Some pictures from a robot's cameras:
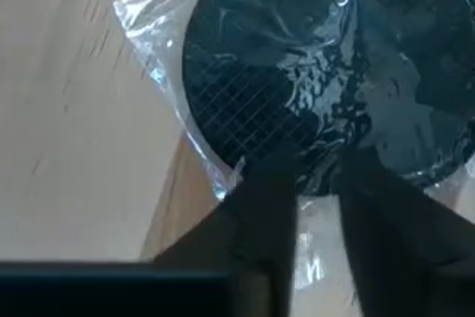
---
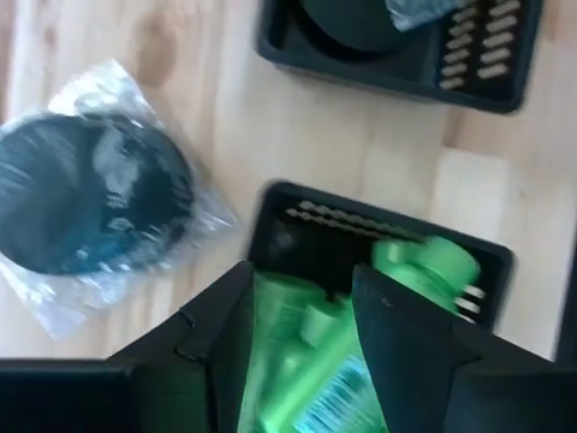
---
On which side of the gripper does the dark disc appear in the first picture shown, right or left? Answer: right
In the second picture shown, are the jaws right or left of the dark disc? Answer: right
